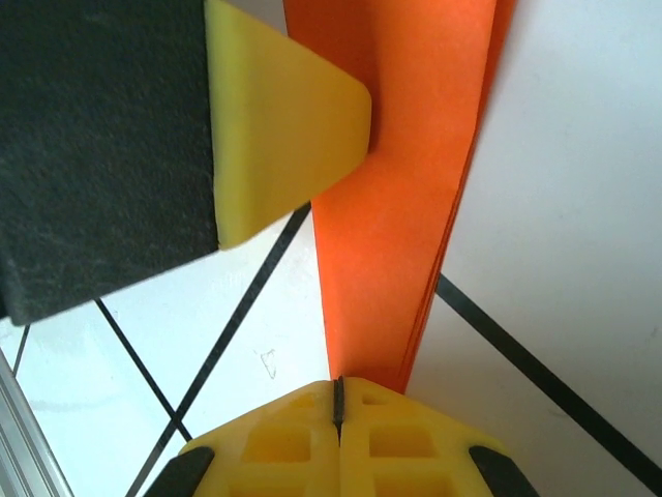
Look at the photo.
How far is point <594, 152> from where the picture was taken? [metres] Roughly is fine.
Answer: 0.07 m.
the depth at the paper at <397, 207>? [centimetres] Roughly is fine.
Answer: 9 cm.
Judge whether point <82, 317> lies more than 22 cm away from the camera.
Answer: No.
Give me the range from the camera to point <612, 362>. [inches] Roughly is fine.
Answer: 3 in.
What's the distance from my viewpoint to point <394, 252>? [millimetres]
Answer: 87 mm.
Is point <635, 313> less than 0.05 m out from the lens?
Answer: No.
